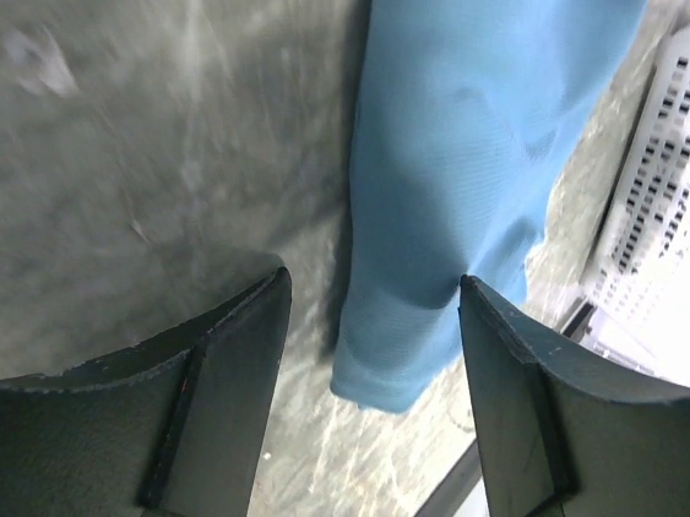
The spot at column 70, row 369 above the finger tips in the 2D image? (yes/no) no
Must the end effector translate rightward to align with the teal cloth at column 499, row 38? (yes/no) yes
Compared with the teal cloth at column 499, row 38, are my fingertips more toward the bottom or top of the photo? bottom
